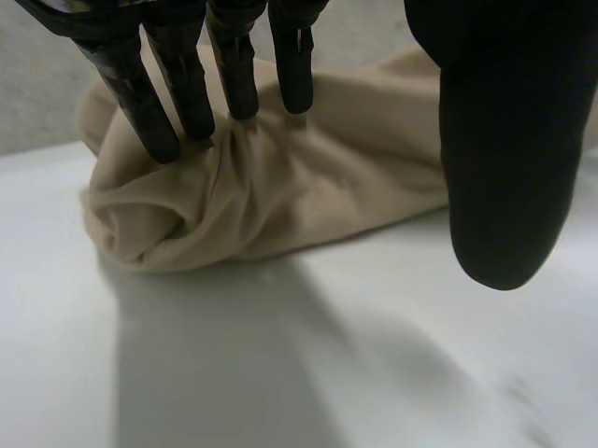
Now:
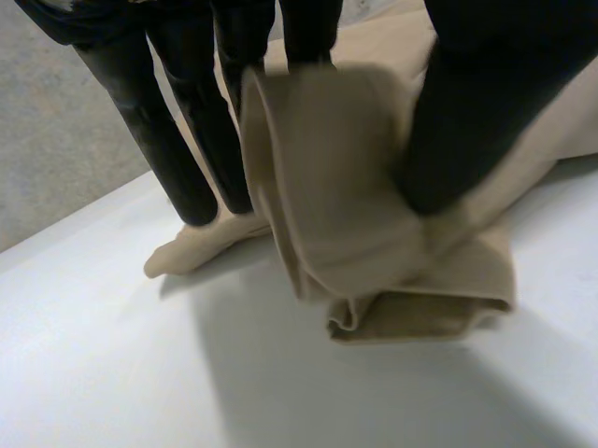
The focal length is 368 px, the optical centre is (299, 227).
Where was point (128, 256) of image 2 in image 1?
[13, 216]
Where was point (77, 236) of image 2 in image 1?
out of view
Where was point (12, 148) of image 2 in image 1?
out of view
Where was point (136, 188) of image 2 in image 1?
[53, 155]
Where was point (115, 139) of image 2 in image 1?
[45, 104]
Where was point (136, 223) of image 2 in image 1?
[36, 189]
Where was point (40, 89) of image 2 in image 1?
out of view
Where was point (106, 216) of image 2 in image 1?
[11, 173]
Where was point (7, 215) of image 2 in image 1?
out of view
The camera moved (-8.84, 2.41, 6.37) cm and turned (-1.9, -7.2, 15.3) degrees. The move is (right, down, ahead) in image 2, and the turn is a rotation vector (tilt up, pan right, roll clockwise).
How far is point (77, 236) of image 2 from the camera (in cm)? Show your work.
In image 1: out of view, so can't triangulate
Estimated depth ≈ 50.9 cm
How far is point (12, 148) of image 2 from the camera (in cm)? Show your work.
In image 1: out of view, so can't triangulate
Estimated depth ≈ 52.1 cm
